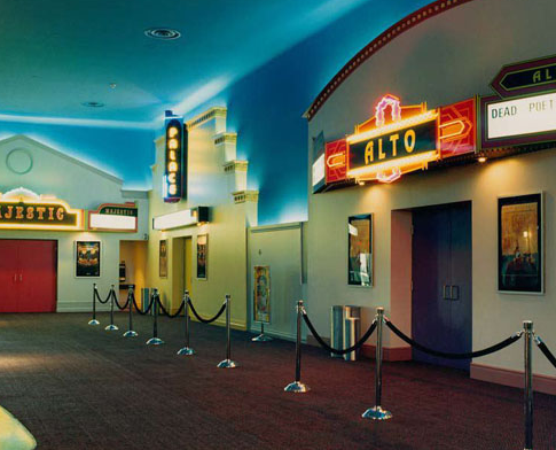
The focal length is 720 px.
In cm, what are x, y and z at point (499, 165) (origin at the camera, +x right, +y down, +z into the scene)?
(295, -79, 951)

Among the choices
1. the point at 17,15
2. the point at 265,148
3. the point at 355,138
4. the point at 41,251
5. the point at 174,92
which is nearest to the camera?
the point at 355,138

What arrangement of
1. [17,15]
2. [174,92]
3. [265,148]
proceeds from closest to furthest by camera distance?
[17,15]
[265,148]
[174,92]

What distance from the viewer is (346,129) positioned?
41.5 ft

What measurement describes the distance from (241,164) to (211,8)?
4.81m

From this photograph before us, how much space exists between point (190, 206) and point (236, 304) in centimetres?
449

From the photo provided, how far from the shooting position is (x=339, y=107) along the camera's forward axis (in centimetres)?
1291

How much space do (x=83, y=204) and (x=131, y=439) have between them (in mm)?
18201

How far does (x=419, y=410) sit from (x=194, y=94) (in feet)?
46.3

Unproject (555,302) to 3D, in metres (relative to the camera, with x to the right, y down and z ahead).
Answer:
(3.33, 0.93, 8.55)

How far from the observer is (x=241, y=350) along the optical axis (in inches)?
520

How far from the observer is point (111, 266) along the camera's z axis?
949 inches

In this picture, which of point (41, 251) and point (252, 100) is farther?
point (41, 251)

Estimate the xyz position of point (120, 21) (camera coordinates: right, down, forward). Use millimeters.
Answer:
(-3095, -4013, 14197)

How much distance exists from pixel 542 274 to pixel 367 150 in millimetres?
3740

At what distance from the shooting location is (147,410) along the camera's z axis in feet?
26.0

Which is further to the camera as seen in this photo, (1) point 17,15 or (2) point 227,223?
(2) point 227,223

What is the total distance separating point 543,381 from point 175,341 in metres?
8.08

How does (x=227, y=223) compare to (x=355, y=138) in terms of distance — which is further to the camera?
(x=227, y=223)

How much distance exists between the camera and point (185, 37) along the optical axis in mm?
15103

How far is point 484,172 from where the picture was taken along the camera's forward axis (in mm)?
9784

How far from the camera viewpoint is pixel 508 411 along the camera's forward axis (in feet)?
25.4

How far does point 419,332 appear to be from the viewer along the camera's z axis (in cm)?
1174
